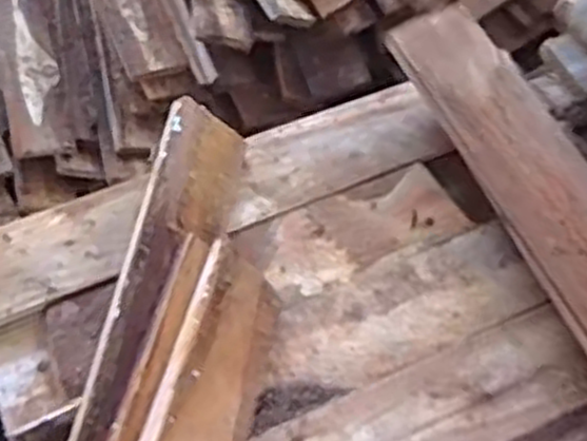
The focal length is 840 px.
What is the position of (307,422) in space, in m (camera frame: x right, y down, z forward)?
(0.006, 0.134, 0.577)

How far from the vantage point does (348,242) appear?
0.653m

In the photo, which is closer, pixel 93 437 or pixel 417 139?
pixel 93 437

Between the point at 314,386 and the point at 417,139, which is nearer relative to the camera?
the point at 314,386

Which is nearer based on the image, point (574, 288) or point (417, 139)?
point (574, 288)

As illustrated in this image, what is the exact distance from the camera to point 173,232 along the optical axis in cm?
57.2

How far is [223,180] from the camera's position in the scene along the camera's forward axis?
632mm

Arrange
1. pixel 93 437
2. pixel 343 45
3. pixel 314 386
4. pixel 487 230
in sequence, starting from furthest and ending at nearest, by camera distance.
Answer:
pixel 343 45
pixel 487 230
pixel 314 386
pixel 93 437

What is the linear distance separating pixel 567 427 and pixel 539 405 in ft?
0.071

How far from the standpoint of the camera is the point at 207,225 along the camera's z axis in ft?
1.959

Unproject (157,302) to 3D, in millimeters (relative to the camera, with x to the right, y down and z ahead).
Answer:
(-89, 53, 538)

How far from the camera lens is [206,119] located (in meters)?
0.630

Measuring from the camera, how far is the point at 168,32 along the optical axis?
991 mm

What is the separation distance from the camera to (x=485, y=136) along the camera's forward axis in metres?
0.659

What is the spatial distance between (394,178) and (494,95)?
0.098 metres

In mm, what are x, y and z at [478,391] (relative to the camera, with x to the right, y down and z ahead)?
(121, 115, 611)

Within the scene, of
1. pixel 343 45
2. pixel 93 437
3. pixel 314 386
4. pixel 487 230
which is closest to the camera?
pixel 93 437

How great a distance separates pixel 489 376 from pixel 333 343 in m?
0.108

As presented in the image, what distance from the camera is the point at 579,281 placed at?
611 millimetres

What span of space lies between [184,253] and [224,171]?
0.098 meters

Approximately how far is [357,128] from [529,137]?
0.423 feet

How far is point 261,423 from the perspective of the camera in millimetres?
569

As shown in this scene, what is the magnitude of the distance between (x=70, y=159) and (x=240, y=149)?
38.6cm
